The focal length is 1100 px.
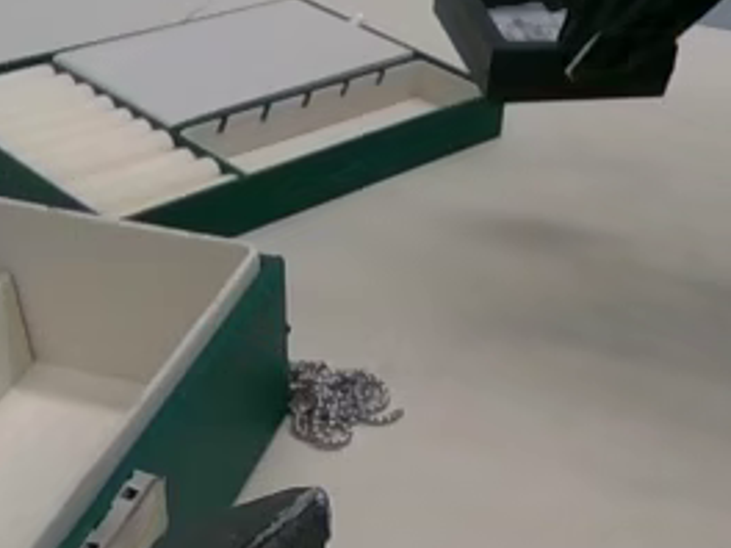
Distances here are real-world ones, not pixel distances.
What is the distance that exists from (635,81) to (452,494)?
0.159 metres

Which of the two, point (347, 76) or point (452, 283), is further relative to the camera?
point (347, 76)

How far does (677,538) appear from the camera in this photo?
299 millimetres

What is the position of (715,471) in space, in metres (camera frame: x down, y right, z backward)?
(0.061, 0.109, -0.322)

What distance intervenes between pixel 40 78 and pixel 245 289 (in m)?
0.248

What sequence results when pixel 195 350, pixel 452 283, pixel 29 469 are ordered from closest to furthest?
pixel 195 350
pixel 29 469
pixel 452 283

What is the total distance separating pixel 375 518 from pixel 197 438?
61 millimetres

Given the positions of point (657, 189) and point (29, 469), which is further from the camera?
point (657, 189)

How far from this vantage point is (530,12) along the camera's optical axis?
0.395 metres

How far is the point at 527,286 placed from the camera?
0.411 meters

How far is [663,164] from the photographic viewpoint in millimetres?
500

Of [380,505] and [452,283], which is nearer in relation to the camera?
[380,505]

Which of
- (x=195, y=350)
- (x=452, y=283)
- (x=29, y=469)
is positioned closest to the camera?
(x=195, y=350)

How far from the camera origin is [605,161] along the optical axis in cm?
49.9

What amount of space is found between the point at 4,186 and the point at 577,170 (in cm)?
23.8

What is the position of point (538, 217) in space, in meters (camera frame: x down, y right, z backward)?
(-0.024, 0.073, -0.456)

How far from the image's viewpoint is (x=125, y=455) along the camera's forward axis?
0.245 meters

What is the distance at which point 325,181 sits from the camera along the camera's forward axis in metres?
0.459

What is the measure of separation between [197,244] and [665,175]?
25.5 cm

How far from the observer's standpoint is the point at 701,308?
39.9 cm

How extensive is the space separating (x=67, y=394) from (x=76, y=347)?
0.015 meters

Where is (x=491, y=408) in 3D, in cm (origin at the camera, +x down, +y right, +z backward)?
(4.4, 4.1, -35.0)

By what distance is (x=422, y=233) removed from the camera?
1.455 feet
